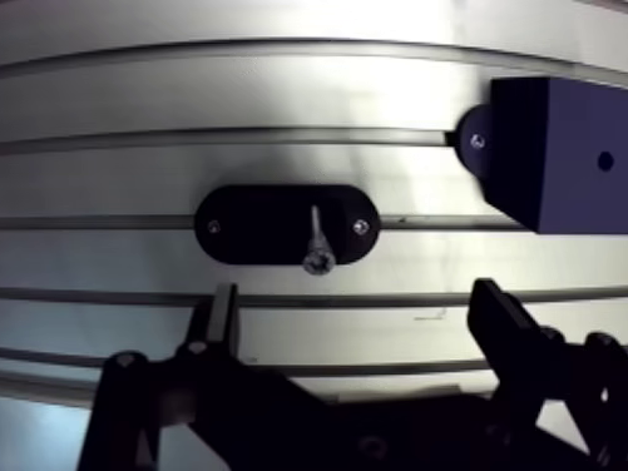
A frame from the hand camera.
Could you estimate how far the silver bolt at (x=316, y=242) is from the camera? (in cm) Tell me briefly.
Estimated at 23 cm.
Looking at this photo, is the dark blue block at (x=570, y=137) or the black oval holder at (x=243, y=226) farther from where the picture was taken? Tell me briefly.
Probably the black oval holder.
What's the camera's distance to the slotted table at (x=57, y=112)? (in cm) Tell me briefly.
About 25 cm.
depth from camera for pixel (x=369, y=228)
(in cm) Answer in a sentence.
The camera is 27 cm from pixel (x=369, y=228).
